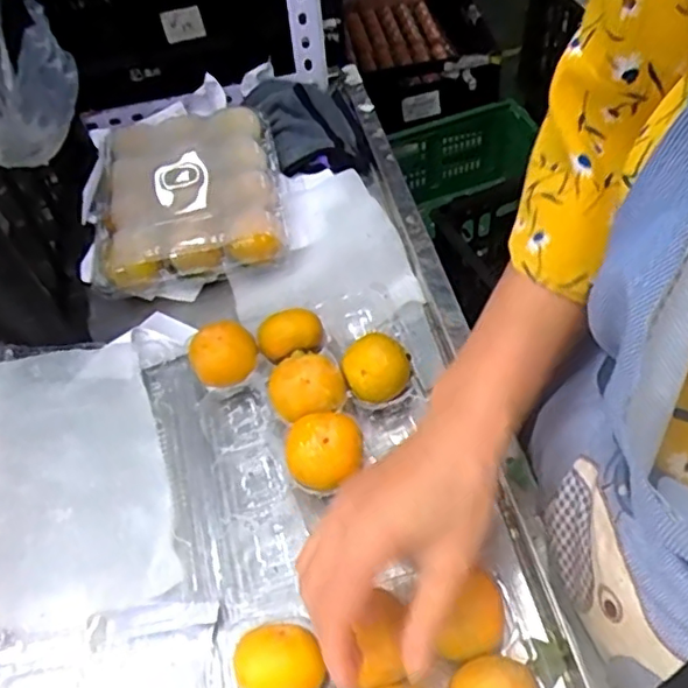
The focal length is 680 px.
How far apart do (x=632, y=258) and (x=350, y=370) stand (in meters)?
0.26

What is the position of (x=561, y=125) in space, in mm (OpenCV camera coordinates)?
(114, -114, 356)

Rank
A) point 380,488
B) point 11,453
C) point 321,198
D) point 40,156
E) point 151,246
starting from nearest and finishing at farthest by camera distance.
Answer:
point 380,488 → point 11,453 → point 40,156 → point 151,246 → point 321,198

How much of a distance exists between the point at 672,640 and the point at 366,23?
1574 mm

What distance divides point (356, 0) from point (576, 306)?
5.013 ft

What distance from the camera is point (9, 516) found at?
1.404ft

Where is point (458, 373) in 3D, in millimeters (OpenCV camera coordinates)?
(59, 15, 347)

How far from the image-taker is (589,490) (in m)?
0.34

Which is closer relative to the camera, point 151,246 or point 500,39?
point 151,246

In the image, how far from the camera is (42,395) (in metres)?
0.48

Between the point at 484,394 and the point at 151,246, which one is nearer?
the point at 484,394

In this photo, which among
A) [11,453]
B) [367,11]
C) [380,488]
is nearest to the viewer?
[380,488]

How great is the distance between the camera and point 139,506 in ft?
1.50

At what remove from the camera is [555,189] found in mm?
358

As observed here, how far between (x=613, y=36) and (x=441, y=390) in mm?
182

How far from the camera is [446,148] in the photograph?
4.710ft

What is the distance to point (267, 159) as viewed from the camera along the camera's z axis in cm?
63.2

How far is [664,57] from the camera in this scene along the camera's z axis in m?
0.31

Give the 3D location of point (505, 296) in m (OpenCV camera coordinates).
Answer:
(0.087, -0.025, 0.366)

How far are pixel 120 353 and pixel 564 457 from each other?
0.33 m

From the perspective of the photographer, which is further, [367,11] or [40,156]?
[367,11]

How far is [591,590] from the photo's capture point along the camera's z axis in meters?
0.33

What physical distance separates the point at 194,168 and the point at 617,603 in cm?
48.2
